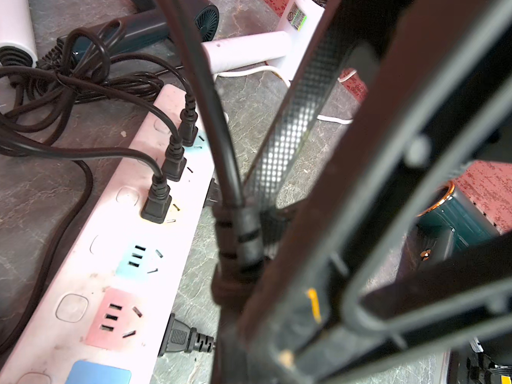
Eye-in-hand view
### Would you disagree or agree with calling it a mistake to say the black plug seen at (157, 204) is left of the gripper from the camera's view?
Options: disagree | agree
disagree

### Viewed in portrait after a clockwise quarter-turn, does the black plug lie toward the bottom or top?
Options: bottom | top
top

